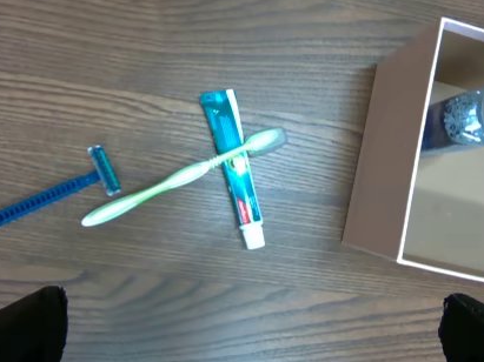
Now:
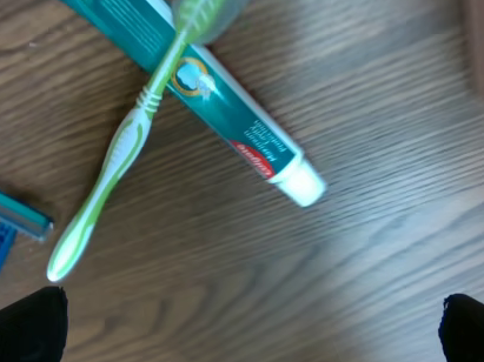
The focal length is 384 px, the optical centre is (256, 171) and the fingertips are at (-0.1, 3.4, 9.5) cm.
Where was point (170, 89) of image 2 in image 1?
[224, 163]
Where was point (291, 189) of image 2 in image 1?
[248, 236]
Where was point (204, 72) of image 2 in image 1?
[244, 164]
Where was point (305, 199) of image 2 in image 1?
[253, 244]
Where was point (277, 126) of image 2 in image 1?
[258, 204]
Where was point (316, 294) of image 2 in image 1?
[221, 319]
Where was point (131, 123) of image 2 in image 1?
[197, 167]
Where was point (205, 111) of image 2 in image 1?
[235, 179]
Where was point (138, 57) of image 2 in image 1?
[220, 144]
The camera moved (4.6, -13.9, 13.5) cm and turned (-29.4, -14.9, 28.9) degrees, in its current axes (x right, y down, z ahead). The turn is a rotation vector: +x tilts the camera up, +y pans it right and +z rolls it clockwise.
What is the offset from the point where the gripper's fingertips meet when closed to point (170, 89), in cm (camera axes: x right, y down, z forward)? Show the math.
Match in image 1: (224, 163)
Lens distortion: small
Corrected for the turn = (224, 163) rotated by (29.4, 14.9, -28.9) degrees = (270, -56)
Shift in y = -56 − 89 = -145 px
Pixels from centre = -56 − 171 = -227 px
Depth = (focal length × move down − pixels from centre × move ahead) / shift = (384 × (-13.9) − (-227) × 13.5) / (-145) = (-5337.6 − (-3064.5)) / (-145) = -2273.1 / (-145) = 15.7 cm
Right of the camera = (x − centre x) × depth / focal length = (170 − 256) × 15.7 / 384 = -3.5 cm
Down from the camera = (y − centre y) × depth / focal length = (89 − 171) × 15.7 / 384 = -3.4 cm
From the fingertips = (right, down, depth) − fingertips = (-3.5, -3.4, 15.7) − (-0.1, 3.4, 9.5) = (-3.4, -6.8, 6.2) cm
Between the fingers? no
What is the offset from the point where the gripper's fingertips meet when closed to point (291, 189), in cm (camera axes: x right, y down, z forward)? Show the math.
Match in image 1: (248, 236)
Lens distortion: small
Corrected for the turn = (248, 236) rotated by (29.4, 14.9, -28.9) degrees = (332, 7)
Shift in y = 7 − 189 = -182 px
Pixels from centre = 7 − 171 = -164 px
Depth = (focal length × move down − pixels from centre × move ahead) / shift = (384 × (-13.9) − (-164) × 13.5) / (-182) = (-5337.6 − (-2214)) / (-182) = -3123.6 / (-182) = 17.2 cm
Right of the camera = (x − centre x) × depth / focal length = (291 − 256) × 17.2 / 384 = 1.6 cm
Down from the camera = (y − centre y) × depth / focal length = (189 − 171) × 17.2 / 384 = 0.8 cm
From the fingertips = (right, down, depth) − fingertips = (1.6, 0.8, 17.2) − (-0.1, 3.4, 9.5) = (1.7, -2.6, 7.7) cm
Between the fingers? no
